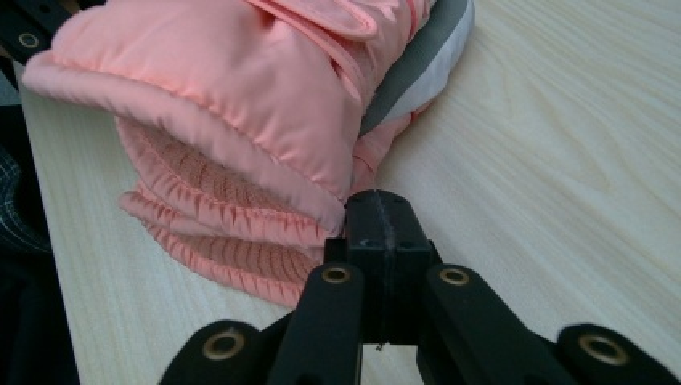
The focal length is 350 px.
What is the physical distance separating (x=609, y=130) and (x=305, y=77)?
164 millimetres

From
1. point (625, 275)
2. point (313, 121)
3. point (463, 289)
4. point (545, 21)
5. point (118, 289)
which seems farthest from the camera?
point (545, 21)

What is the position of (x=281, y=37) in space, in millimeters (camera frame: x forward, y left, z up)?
(87, 14, 38)

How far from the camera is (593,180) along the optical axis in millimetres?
159

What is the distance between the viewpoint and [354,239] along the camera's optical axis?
0.078 meters

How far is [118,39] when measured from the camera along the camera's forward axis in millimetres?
78

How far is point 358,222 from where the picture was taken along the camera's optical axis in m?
0.086

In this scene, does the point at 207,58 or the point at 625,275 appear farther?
the point at 625,275

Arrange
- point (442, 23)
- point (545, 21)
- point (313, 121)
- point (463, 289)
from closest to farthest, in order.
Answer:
point (463, 289) → point (313, 121) → point (442, 23) → point (545, 21)

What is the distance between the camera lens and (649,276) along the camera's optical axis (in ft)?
0.456

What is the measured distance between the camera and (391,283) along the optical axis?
0.075m

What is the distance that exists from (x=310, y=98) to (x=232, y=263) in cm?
8.4

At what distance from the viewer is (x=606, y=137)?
0.169 m

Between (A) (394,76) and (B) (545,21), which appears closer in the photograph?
(A) (394,76)

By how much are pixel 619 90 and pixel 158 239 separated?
0.797 feet

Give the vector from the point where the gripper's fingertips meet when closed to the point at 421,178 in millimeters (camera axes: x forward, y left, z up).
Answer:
(57, -31, 13)

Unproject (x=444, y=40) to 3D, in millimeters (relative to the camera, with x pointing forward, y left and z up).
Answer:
(178, -53, 78)

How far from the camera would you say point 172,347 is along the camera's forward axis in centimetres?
14.7

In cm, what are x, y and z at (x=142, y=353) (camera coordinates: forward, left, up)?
(14.7, 8.4, -6.9)

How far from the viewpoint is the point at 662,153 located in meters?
0.162

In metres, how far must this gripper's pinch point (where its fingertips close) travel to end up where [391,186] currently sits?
0.060

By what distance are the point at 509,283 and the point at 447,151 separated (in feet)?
0.223

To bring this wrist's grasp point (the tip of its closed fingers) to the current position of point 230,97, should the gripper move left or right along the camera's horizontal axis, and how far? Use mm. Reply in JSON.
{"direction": "left", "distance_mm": 33}

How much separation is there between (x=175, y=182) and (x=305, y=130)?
4.6 centimetres

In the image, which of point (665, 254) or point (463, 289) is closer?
point (463, 289)

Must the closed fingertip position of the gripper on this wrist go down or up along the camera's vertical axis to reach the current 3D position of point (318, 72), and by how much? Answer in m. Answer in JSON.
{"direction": "up", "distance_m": 0.037}

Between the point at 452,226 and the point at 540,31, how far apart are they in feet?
0.453
